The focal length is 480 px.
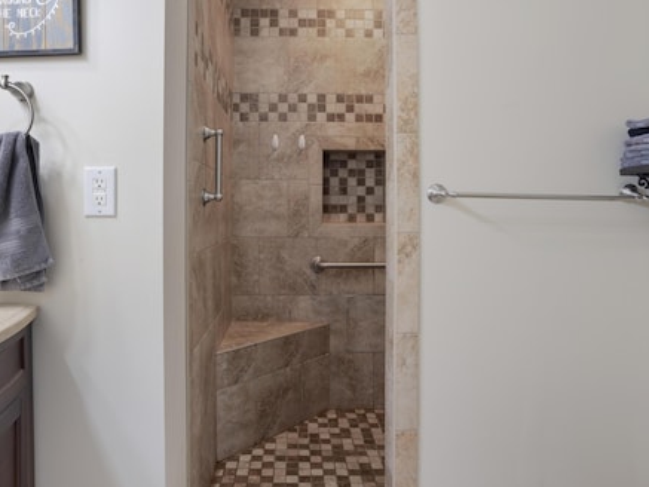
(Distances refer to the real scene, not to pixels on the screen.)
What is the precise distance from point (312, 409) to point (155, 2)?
2.16 m

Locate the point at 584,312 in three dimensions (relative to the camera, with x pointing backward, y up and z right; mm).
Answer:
(-1671, -230, 874)

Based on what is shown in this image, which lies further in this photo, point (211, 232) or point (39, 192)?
point (211, 232)

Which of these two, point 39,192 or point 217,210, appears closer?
point 39,192

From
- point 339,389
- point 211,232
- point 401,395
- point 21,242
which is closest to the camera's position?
point 21,242

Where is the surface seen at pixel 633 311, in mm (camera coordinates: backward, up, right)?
(-1681, -225, 1041)

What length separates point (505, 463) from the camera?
167 cm

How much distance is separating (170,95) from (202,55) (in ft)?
1.82

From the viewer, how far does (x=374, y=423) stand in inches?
103

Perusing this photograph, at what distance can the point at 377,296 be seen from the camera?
9.55 ft

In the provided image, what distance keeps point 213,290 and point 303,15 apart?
1751 millimetres

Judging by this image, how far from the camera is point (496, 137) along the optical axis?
63.5 inches

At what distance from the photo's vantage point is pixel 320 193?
9.40ft

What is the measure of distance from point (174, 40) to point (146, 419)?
1.07 meters

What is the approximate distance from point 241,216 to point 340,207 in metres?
0.62

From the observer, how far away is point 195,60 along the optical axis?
1.63 m

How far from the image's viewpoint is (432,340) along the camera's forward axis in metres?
1.64

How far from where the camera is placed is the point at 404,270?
1.61 m

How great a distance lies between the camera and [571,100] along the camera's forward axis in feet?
5.34

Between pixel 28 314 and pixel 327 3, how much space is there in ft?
7.91

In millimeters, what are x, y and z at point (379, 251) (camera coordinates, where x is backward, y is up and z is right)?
(-2922, -46, 328)

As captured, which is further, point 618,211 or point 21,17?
point 618,211

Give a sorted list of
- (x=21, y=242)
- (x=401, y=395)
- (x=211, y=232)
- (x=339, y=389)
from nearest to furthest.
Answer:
(x=21, y=242) < (x=401, y=395) < (x=211, y=232) < (x=339, y=389)
